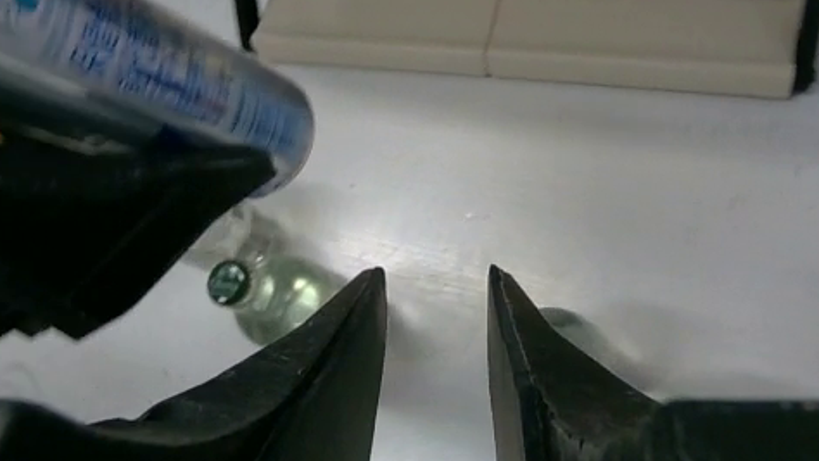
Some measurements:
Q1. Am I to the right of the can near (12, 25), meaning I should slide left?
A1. yes

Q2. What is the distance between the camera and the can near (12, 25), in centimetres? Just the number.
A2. 17.1

